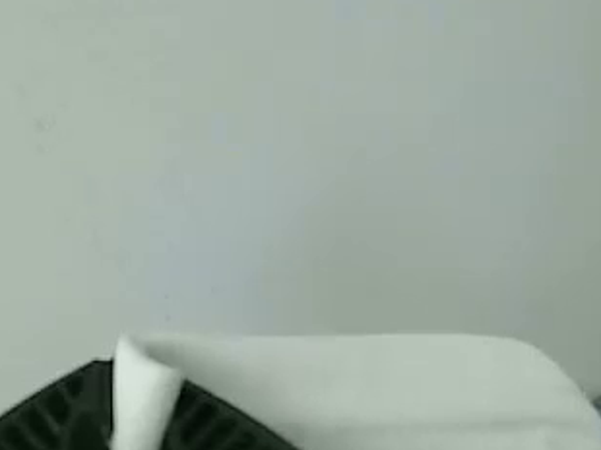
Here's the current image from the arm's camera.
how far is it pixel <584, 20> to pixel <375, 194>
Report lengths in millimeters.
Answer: 122 millimeters
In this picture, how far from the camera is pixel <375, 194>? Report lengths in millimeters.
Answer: 431 millimeters
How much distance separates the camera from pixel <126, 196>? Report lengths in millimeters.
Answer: 390 millimeters
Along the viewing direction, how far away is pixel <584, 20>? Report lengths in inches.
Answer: 16.8 inches
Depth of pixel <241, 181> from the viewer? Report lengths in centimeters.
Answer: 40.5 centimeters
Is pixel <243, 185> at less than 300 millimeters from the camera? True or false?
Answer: False
